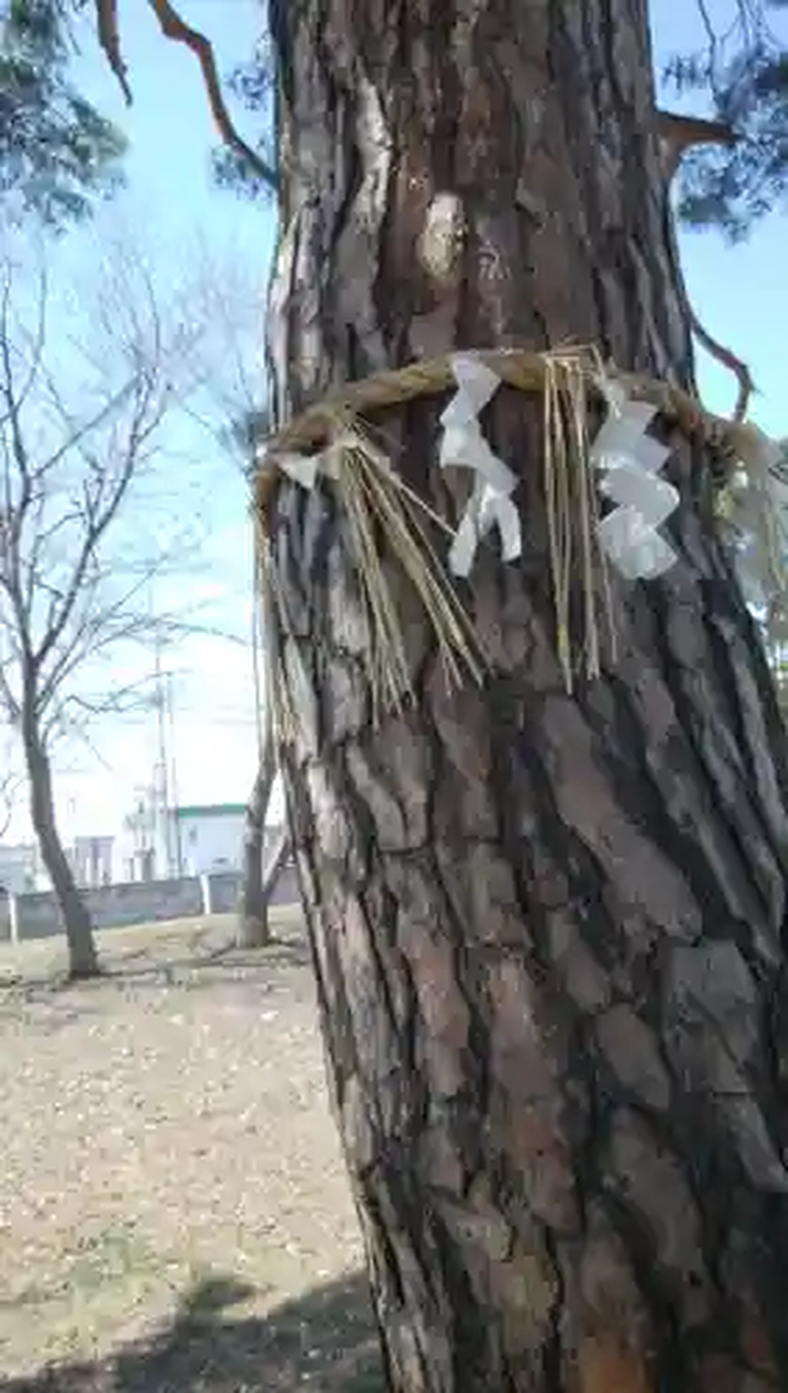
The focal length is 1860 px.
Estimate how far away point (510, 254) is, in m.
2.251
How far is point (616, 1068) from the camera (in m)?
2.065
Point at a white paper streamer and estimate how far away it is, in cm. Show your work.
Pixel: (483, 463)
Opposite edges: (466, 355), (469, 572)
Size in pixels = sqrt((469 - 466)^2 + (572 - 355)^2) = 217 px
True size ≈ 25.3 cm
Depth = focal length * true size / size in pixels = 1860 * 25.3 / 217 = 216.9 cm
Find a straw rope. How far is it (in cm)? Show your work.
Pixel: (416, 516)
Opposite edges: (271, 611), (700, 405)
Size in pixels = sqrt((700 - 271)^2 + (611 - 405)^2) = 476 px
True size ≈ 56.1 cm
Depth = focal length * true size / size in pixels = 1860 * 56.1 / 476 = 219.2 cm
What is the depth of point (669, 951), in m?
2.090
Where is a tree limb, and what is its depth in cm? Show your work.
Pixel: (672, 160)
Opposite edges: (683, 118), (736, 419)
Size in pixels = sqrt((736 - 683)^2 + (419 - 118)^2) = 306 px
True size ≈ 47.8 cm
Depth = focal length * true size / size in pixels = 1860 * 47.8 / 306 = 290.5 cm
